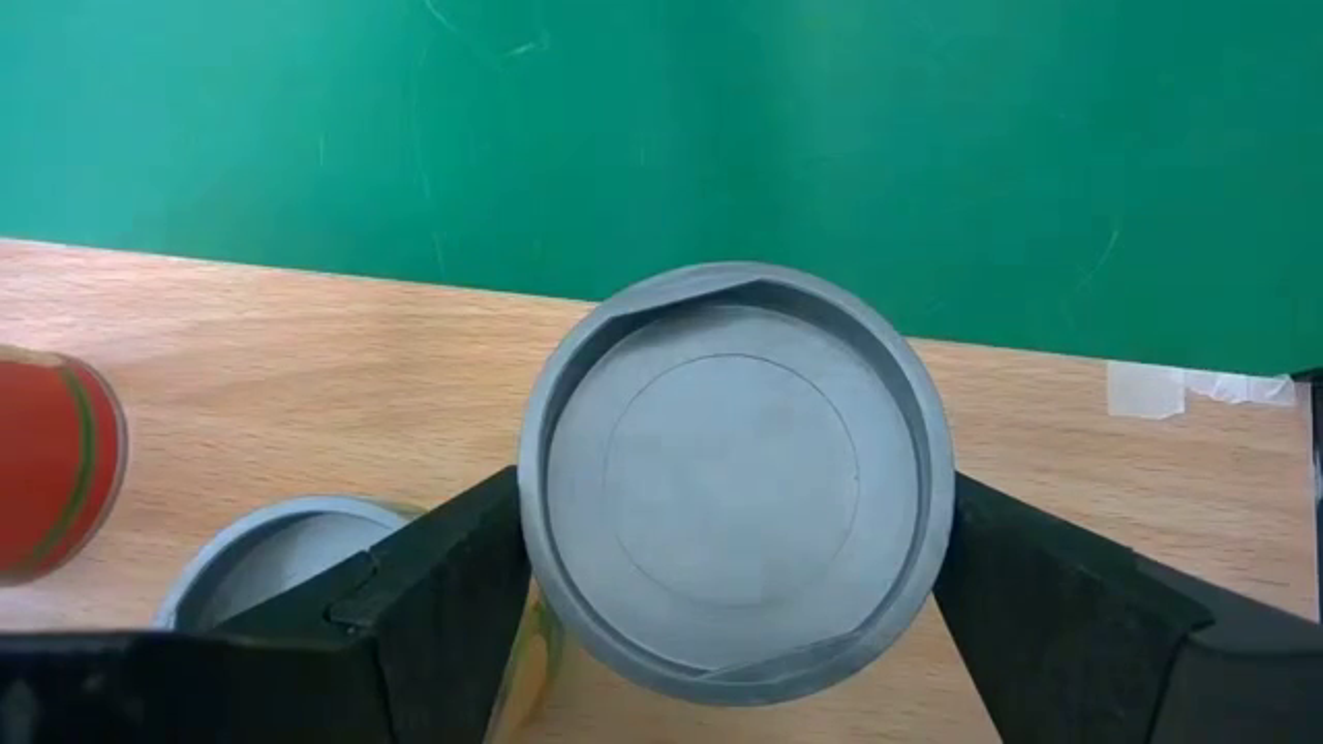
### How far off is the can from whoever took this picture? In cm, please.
around 9.7 centimeters

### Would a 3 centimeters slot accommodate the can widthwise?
no

